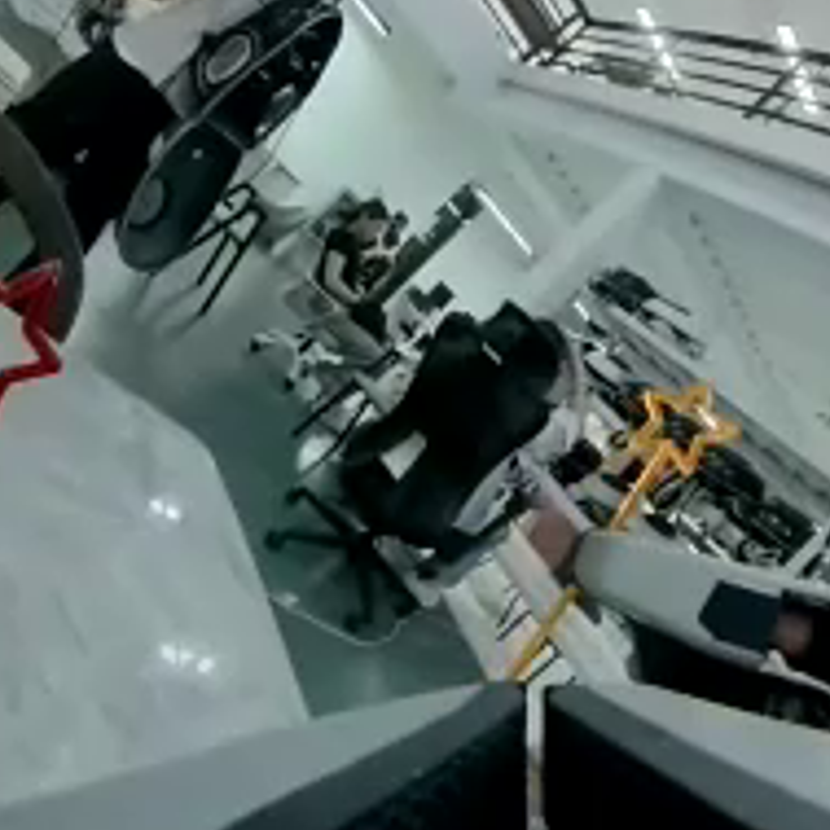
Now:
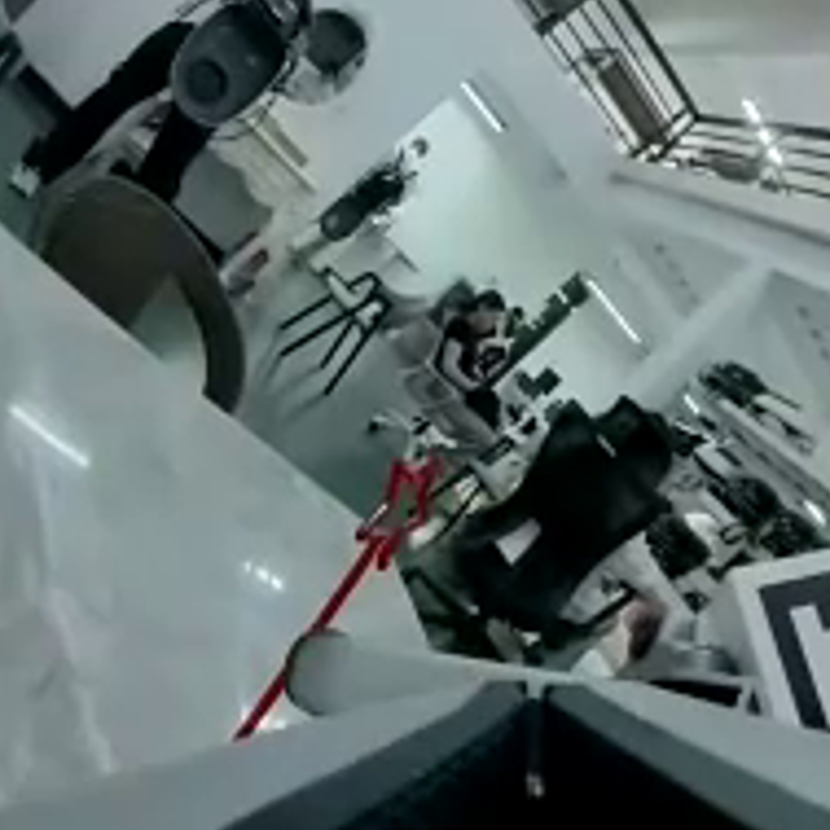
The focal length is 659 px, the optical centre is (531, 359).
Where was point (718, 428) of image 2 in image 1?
[607, 334]
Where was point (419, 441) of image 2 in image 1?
[303, 358]
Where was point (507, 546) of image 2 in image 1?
[393, 461]
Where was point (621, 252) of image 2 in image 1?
[511, 160]
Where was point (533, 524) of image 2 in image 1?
[418, 437]
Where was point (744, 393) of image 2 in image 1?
[633, 298]
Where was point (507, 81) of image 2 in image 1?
out of view
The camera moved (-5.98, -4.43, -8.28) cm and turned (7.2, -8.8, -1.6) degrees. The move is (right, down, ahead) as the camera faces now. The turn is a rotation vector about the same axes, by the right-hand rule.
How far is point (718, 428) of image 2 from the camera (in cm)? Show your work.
Same point in image 1: (607, 334)
Lens distortion: small
With the camera's turn undone = (607, 334) rotated by (-7.2, 8.8, 1.6) degrees = (712, 421)
Parallax in y = 421 - 428 = -7 px, too small to triangulate
Estimated depth ≈ 353.9 cm
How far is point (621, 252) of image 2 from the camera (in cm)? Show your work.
Same point in image 1: (511, 160)
Lens distortion: small
With the camera's turn undone = (511, 160) rotated by (-7.2, 8.8, 1.6) degrees = (616, 247)
Parallax in x = 616 - 621 = -5 px, too small to triangulate
Estimated depth ≈ 523.1 cm
